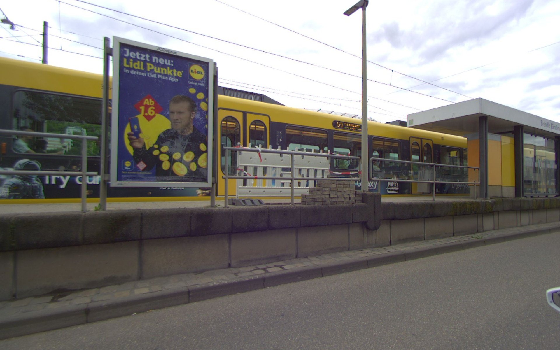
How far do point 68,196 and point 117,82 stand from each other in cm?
287

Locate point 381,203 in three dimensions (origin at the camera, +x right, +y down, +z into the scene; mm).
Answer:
(2022, 514, 5852)

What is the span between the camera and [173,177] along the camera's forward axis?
3982 millimetres

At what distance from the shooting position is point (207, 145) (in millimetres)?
4264

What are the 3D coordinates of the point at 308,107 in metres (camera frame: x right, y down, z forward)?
(0.75, -1.89, 8.14)

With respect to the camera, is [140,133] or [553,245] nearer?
[140,133]

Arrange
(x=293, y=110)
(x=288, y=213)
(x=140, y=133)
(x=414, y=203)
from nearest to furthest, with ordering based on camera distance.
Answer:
1. (x=140, y=133)
2. (x=288, y=213)
3. (x=414, y=203)
4. (x=293, y=110)

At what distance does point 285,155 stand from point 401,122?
23.5 feet

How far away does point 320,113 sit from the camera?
851cm

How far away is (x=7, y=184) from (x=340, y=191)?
228 inches

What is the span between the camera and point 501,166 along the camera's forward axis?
30.4 feet

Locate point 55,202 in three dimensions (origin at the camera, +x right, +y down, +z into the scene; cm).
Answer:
(-330, 35, 418)

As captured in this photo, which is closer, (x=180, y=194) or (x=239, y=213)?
(x=239, y=213)

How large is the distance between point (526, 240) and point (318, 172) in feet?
18.6

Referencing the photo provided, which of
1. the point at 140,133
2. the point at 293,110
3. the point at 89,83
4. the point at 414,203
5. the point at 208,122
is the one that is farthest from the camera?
the point at 293,110

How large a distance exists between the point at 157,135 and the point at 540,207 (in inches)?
509

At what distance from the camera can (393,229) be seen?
6.23 m

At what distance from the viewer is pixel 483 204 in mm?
8047

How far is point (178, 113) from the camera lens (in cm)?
407

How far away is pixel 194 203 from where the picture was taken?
4.40 meters

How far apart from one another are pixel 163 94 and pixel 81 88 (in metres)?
2.68

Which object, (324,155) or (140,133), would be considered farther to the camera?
(324,155)

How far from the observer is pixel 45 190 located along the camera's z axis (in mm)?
5147
